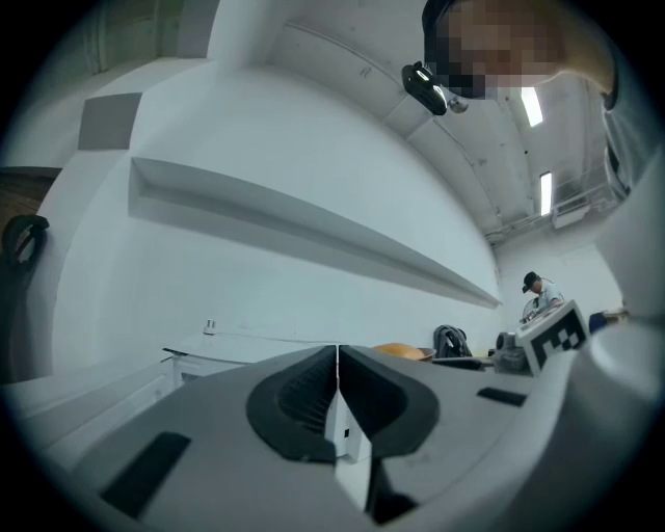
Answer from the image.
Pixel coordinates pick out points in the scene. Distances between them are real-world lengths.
**how far apart the spot at pixel (294, 184) and the spot at pixel (337, 320)**
~21.8 in

**The spot at pixel (423, 225) is it farther from camera than the spot at pixel (307, 180)?**
yes

**How distant is the spot at pixel (454, 181) from the spot at pixel (346, 164)?**
~88.3 in

**the depth at the spot at pixel (294, 184)?**
~20.3 in

